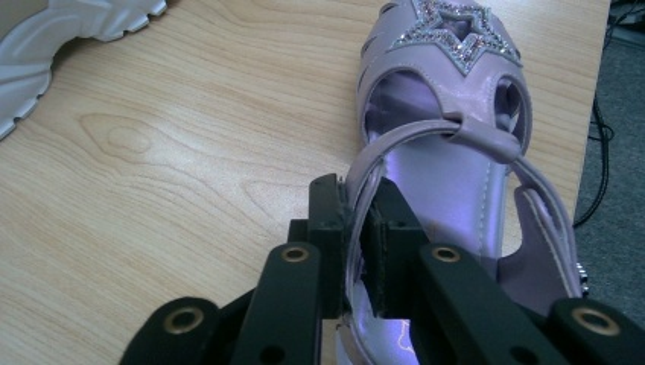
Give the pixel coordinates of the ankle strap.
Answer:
[365,178]

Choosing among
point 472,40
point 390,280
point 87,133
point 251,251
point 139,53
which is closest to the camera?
point 390,280

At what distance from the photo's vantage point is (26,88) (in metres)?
0.169

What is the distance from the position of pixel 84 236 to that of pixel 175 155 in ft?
0.171

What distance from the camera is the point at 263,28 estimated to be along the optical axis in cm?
19.3

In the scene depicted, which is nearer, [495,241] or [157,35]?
[495,241]

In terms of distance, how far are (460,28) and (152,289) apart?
159 millimetres

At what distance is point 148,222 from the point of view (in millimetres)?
146

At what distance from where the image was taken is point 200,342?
0.050m

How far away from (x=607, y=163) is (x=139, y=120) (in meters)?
1.040

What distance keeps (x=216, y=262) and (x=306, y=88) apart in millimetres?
97

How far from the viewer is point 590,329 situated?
5.2 centimetres

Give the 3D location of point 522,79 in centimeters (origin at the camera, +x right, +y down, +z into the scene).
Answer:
(6.3, -3.2, 10.4)

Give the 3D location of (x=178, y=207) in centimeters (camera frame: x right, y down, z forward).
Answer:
(-6.4, 1.2, 14.8)

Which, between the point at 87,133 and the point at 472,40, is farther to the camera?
the point at 87,133

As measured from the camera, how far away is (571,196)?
14.5cm

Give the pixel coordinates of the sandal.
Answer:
[448, 143]

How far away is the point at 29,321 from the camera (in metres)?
0.131

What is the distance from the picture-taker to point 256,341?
4.9 centimetres
